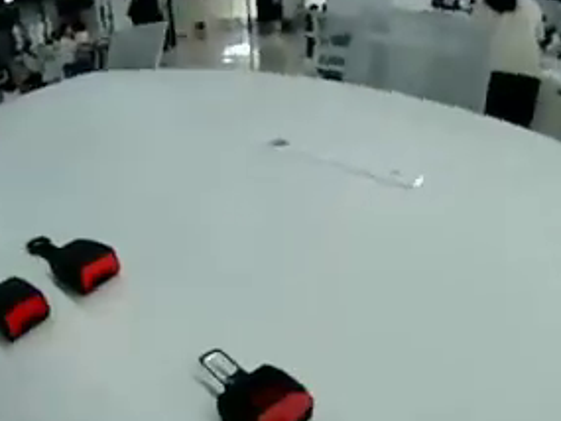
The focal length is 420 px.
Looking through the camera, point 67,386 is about 0.265 m away.
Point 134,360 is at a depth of 0.293 m.
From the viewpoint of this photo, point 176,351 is 0.304 m away.
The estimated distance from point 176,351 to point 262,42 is 6.129 m.
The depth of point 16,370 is 0.274 m.
